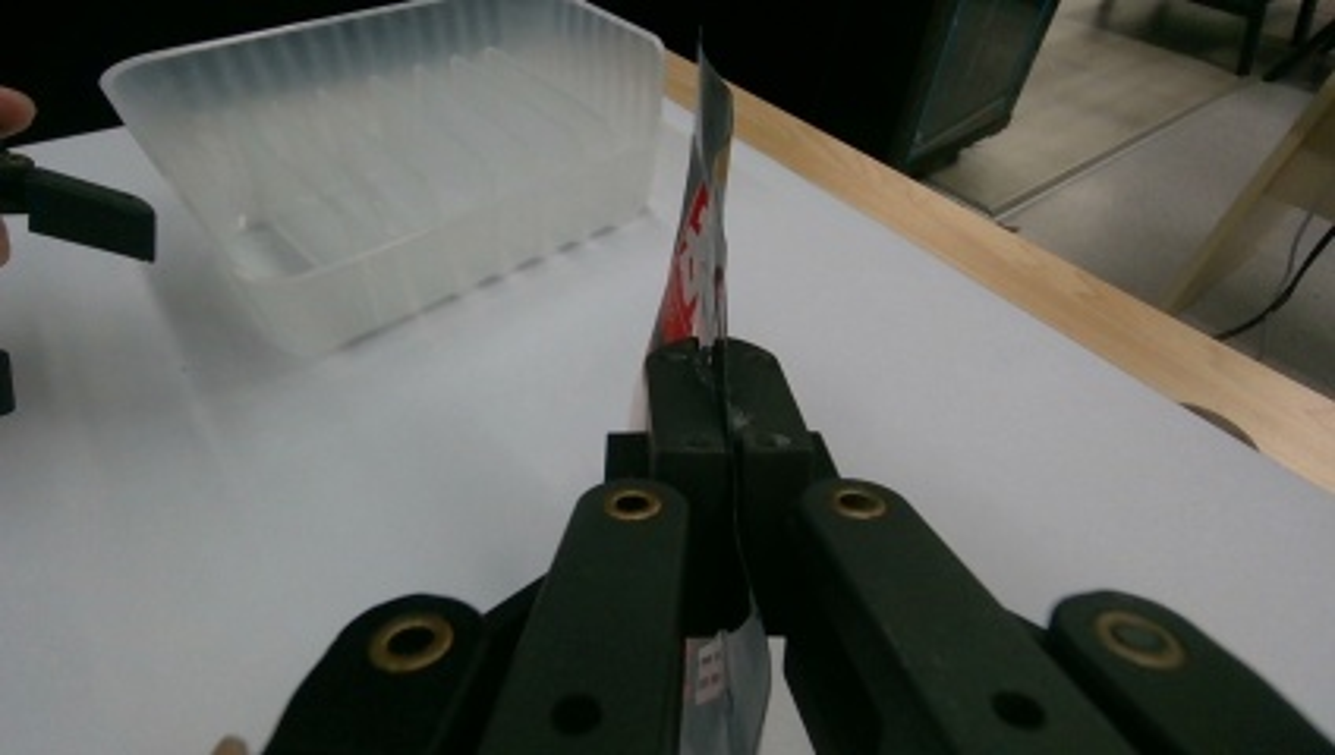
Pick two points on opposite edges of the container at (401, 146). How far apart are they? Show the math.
Real size ≈ 24.5 cm
Edges: (194, 210), (660, 117)
Apparent size = sqrt((660 - 194)^2 + (210 - 117)^2) = 475 px
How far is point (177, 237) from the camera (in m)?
0.370
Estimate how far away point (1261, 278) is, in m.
1.471
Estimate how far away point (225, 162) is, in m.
0.348
